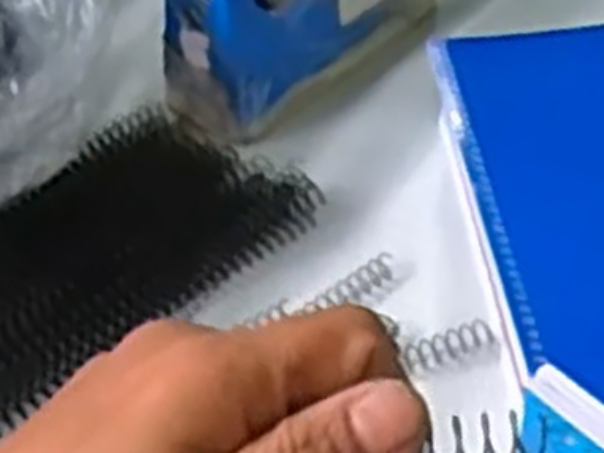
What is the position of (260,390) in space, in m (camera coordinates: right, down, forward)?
(-0.008, 0.033, 0.260)

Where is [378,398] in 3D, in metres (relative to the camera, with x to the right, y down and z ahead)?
(0.016, 0.035, 0.261)

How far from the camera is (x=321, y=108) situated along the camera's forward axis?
2.151 feet

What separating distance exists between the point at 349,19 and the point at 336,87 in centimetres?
3.7

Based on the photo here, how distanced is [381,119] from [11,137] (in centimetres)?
19.1

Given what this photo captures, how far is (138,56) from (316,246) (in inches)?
7.11

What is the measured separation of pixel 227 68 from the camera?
61.1 centimetres

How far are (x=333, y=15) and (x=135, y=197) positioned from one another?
13.9 centimetres

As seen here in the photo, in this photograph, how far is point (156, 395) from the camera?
257 millimetres

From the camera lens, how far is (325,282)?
0.55 metres

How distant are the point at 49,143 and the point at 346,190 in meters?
0.14

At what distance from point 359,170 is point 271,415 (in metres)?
0.35

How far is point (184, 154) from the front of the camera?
0.66 m

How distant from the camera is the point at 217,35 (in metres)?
0.61

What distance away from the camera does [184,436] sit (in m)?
0.25

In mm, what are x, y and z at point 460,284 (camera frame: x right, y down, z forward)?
(70, 25, 556)

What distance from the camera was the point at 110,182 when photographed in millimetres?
622

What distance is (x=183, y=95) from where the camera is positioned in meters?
0.63
